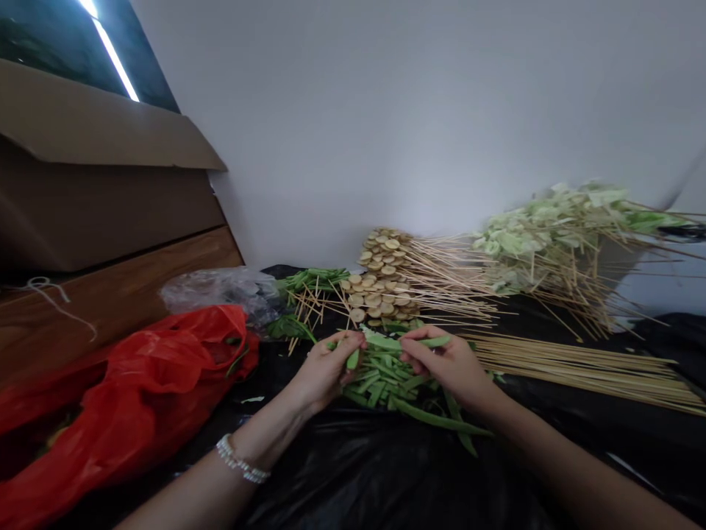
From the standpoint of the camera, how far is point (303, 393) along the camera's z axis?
0.243m

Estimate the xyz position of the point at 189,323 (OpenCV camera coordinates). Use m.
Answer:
(-0.251, 0.121, 0.371)

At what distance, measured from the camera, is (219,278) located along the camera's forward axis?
1.548 feet

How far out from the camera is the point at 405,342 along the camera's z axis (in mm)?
272

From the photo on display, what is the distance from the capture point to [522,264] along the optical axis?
53.0 centimetres

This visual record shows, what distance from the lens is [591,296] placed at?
0.395 metres

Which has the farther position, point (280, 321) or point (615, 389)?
point (280, 321)

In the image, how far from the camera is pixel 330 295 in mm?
570

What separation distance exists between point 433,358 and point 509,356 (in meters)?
0.220

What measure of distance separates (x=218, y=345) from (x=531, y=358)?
1.639ft

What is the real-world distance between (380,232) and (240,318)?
1.194 ft

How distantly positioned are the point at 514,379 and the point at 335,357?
27.9 cm

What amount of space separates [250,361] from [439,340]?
0.296 m

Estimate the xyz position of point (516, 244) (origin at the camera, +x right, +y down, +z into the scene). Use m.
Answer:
(0.379, -0.062, 0.505)

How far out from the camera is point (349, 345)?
0.280m

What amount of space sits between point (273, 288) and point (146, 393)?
0.279 m

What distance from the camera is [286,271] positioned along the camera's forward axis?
2.370 feet

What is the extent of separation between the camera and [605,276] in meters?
0.422

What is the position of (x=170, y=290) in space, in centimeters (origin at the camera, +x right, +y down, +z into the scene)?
(-33.8, 6.3, 45.3)
